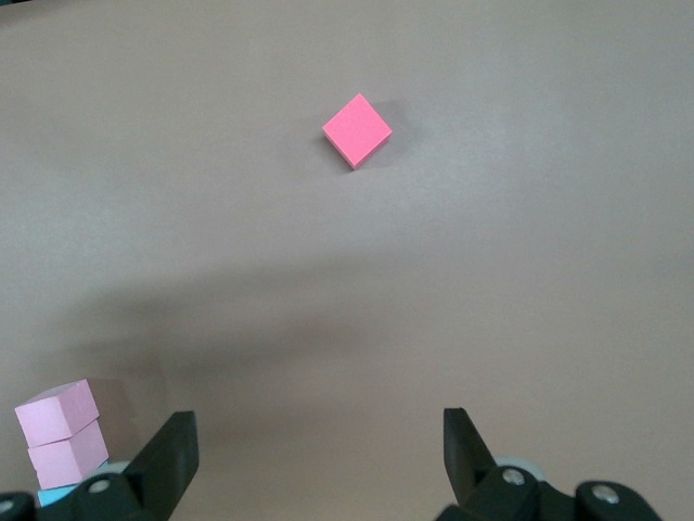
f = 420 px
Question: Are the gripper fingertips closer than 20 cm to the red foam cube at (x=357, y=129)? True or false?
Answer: false

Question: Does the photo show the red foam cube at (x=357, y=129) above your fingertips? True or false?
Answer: true

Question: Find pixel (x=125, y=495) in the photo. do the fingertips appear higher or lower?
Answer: higher

